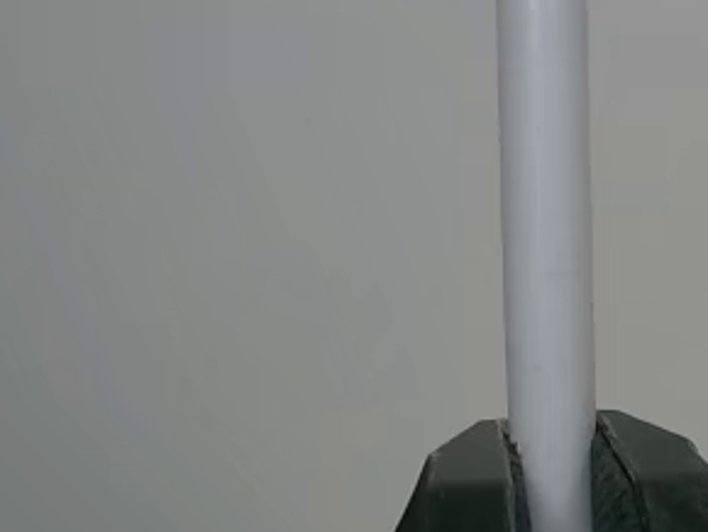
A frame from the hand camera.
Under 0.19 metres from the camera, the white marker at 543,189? Yes.
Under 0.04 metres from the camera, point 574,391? No.
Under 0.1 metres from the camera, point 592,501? Yes.
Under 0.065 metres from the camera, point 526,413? No.
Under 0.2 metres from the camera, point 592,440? Yes.
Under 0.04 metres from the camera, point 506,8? No.
